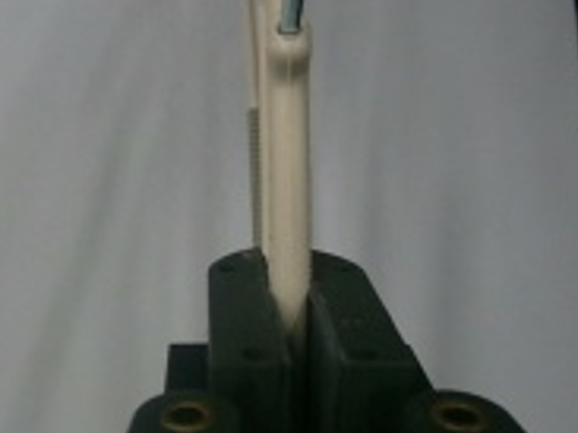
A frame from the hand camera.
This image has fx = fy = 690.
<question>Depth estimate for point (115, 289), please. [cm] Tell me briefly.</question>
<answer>Point (115, 289) is at a depth of 24.9 cm.</answer>
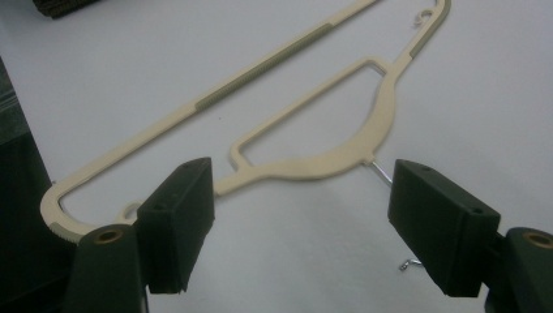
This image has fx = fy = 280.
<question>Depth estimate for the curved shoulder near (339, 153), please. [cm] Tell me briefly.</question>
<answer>The curved shoulder near (339, 153) is at a depth of 20.9 cm.</answer>
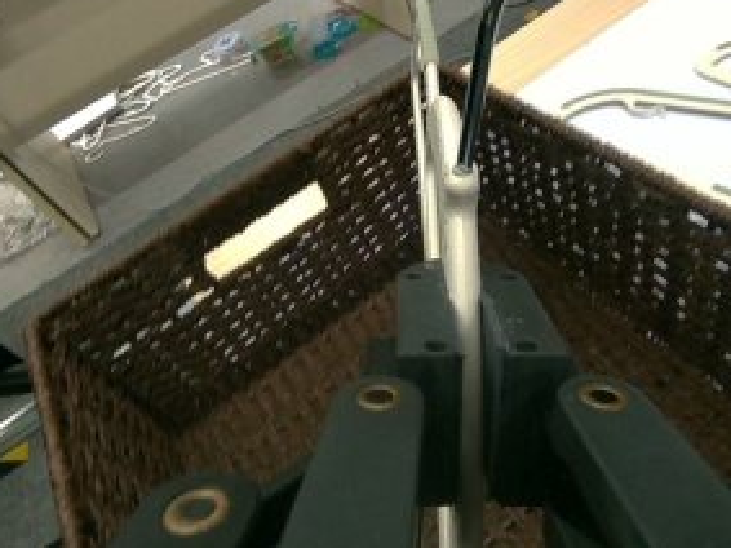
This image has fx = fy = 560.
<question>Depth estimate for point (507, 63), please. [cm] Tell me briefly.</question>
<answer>Point (507, 63) is at a depth of 51.5 cm.</answer>
